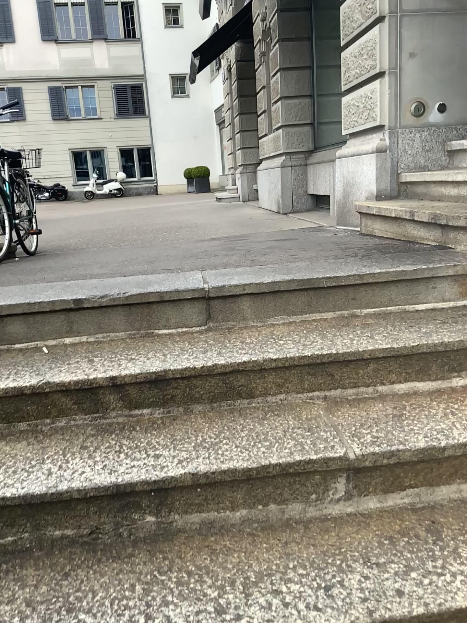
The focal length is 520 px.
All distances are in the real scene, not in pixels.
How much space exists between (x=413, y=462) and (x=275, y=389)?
0.47 m

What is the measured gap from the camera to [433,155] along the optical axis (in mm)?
3377

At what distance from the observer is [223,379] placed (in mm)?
1672

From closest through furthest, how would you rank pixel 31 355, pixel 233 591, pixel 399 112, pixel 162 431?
pixel 233 591 < pixel 162 431 < pixel 31 355 < pixel 399 112

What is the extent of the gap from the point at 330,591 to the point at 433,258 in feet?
4.50

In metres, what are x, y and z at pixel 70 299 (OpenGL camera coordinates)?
(-0.59, 0.02, -1.88)

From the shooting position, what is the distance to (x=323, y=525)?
1368 millimetres

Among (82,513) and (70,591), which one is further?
(82,513)

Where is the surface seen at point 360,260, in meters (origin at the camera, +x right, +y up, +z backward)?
(0.52, 0.18, -2.11)

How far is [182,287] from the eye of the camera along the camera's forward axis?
1911mm

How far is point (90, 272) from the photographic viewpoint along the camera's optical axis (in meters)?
2.34

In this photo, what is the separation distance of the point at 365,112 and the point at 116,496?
314 cm

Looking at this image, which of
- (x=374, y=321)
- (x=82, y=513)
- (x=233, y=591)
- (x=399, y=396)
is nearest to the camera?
(x=233, y=591)

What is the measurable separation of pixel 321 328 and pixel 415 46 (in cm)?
234

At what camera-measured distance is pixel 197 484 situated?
54.8 inches

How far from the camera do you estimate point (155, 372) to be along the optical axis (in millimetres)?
1634

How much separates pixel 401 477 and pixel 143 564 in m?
0.71

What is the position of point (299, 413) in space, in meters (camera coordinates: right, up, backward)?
(0.21, -0.34, -1.59)

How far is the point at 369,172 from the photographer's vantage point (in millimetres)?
3574

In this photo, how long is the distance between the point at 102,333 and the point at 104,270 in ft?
2.00

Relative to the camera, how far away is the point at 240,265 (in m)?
2.21

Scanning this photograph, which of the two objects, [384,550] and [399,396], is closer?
[384,550]

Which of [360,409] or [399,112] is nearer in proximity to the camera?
[360,409]
